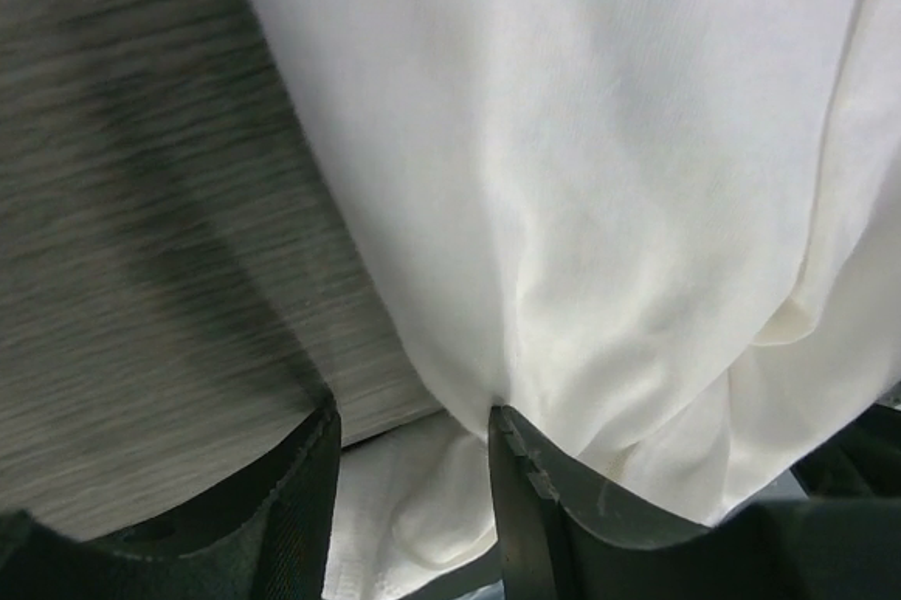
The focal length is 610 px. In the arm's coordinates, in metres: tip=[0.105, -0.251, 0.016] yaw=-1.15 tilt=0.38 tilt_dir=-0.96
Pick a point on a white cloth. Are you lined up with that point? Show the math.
White cloth: at (627, 185)
Where the gripper would land: (406, 386)
Offset right in the picture ≈ 0.041 m
Offset up in the picture ≈ 0.057 m
Picture right, in the arm's axes = (cos(yaw), sin(yaw)) = (cos(-1.15), sin(-1.15)) = (0.408, -0.913)
Picture up, in the arm's axes = (-sin(yaw), cos(yaw)) = (0.913, 0.408)
Move = offset right * picture right + offset up * picture up = 0.041 * (0.408, -0.913) + 0.057 * (0.913, 0.408) = (0.069, -0.014) m
Target = tip + move = (0.105, -0.251) + (0.069, -0.014) = (0.174, -0.265) m
Length of the move = sqrt(0.069^2 + (-0.014)^2) = 0.070 m
Lined up (within 0.02 m)? 0.070 >= 0.02, so no
